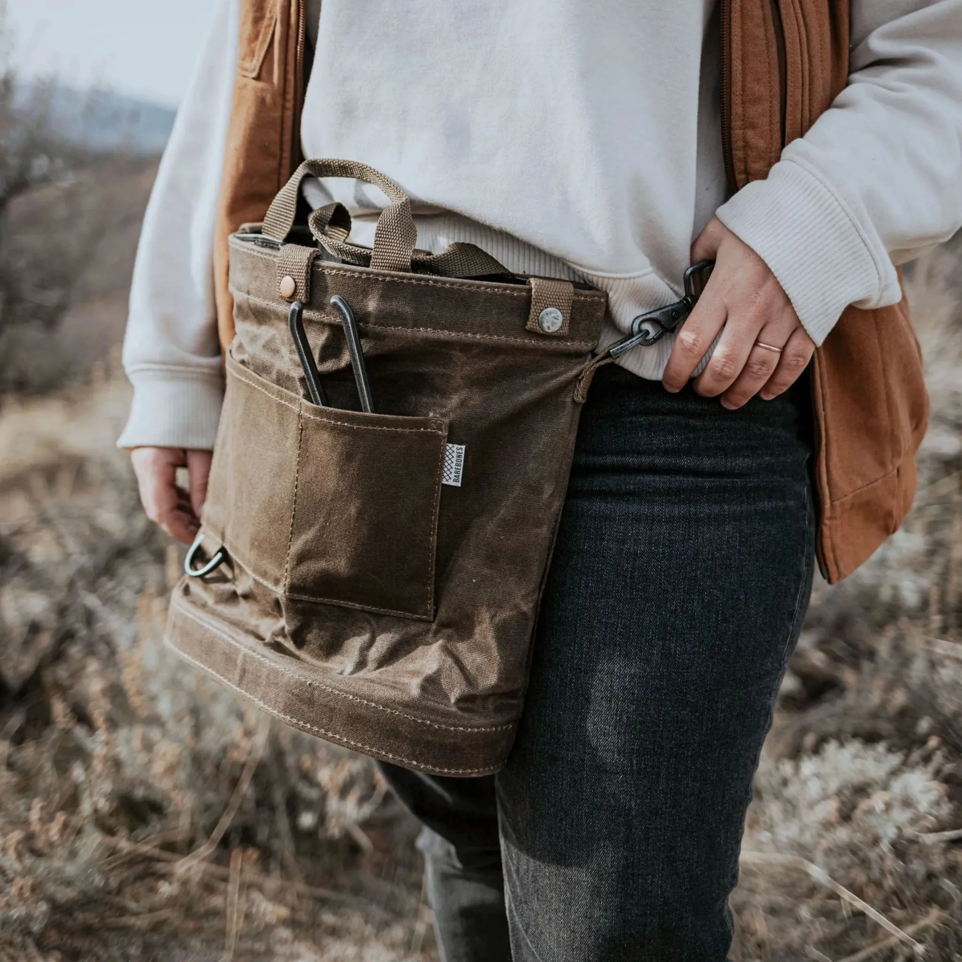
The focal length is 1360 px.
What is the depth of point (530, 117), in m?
0.812
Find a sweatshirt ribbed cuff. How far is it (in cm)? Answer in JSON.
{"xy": [806, 245], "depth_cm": 79.5}
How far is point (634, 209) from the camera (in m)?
0.812
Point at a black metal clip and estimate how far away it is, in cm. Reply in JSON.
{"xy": [666, 314], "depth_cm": 82.7}
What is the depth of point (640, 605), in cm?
82.5
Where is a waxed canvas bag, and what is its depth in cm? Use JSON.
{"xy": [384, 492], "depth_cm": 82.1}
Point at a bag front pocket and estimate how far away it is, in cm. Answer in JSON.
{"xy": [327, 498], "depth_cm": 83.1}
